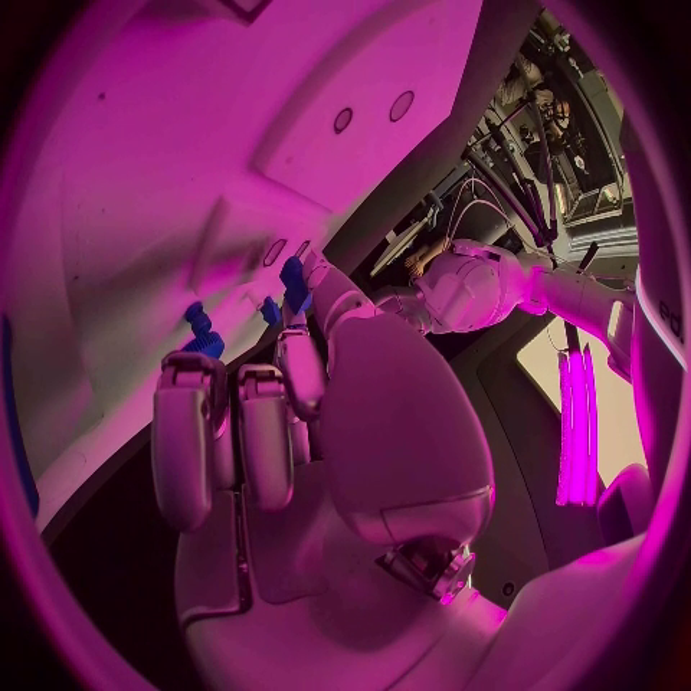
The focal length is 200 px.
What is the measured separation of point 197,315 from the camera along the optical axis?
4.14 inches

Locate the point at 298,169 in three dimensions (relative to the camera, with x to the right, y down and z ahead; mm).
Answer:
(-21, -72, 82)

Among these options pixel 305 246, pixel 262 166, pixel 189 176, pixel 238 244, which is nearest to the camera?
pixel 189 176

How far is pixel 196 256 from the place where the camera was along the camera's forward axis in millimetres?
79

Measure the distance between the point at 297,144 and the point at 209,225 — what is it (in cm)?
5.0

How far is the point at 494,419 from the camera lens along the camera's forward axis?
1.60 metres

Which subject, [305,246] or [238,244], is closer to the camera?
[238,244]

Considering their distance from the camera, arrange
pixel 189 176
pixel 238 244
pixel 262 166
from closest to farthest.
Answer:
pixel 189 176, pixel 262 166, pixel 238 244

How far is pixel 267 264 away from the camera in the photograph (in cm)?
13.7

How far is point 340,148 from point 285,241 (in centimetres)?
6.5

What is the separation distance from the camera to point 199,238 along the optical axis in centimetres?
7.2

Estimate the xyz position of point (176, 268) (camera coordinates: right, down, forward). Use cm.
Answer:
(-7.9, -3.0, 7.1)

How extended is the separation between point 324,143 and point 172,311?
0.369 ft

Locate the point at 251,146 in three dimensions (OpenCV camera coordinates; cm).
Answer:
(-3.6, -6.5, 5.8)

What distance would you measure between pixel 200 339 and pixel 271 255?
0.07m

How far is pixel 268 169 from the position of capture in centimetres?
7.0

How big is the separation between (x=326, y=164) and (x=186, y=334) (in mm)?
134

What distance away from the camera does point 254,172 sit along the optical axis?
0.07 metres

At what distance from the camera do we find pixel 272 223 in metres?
0.10

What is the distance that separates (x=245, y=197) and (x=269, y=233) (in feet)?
0.12

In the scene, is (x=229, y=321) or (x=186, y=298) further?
(x=229, y=321)

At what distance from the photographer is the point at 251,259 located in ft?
0.38
